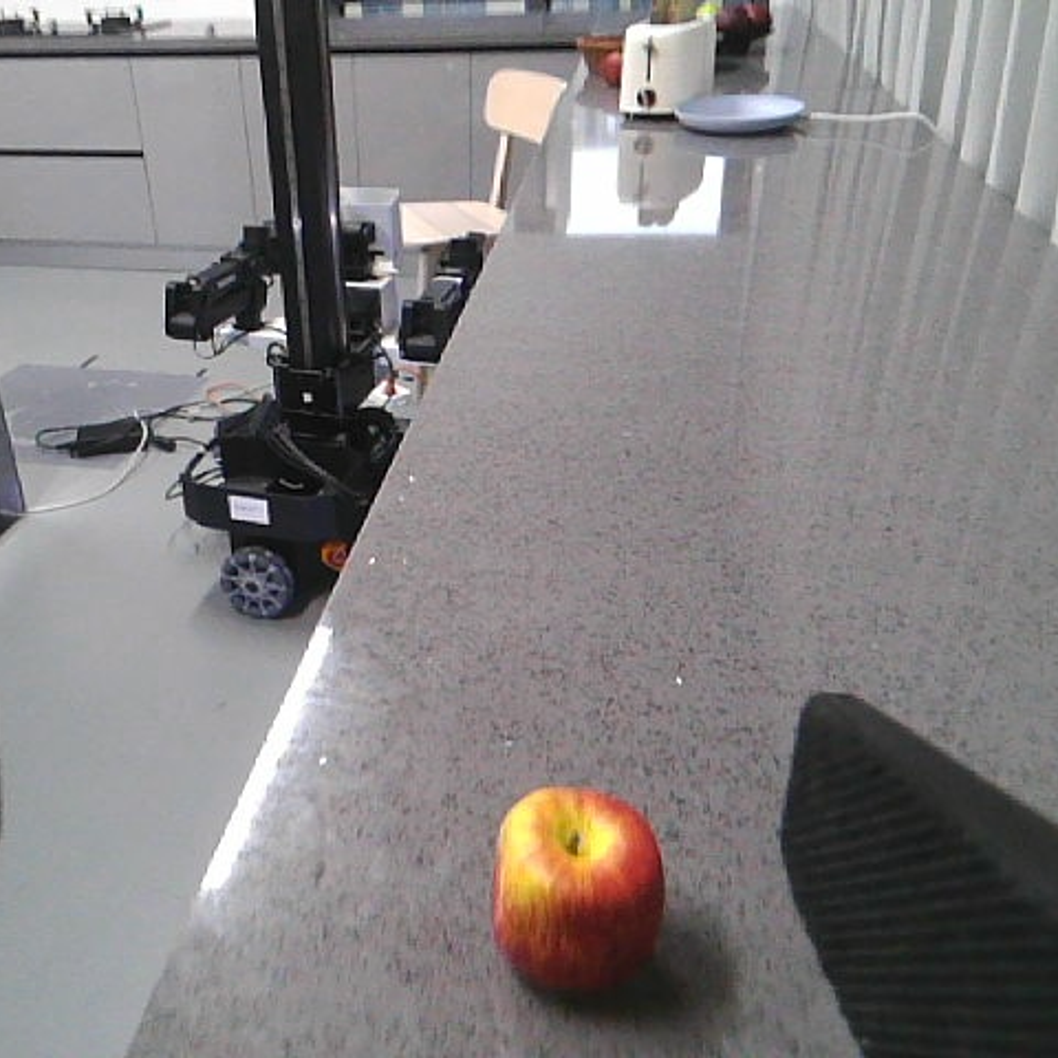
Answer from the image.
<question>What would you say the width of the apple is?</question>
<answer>Just about 0.2 feet.</answer>
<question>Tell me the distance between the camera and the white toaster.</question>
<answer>About 6.7 feet from the camera.</answer>
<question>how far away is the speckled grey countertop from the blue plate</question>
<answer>I'd say 4.6 feet.</answer>
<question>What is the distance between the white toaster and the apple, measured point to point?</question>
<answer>approx 6.4 feet</answer>
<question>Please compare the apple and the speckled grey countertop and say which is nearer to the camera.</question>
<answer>The apple is in front.</answer>
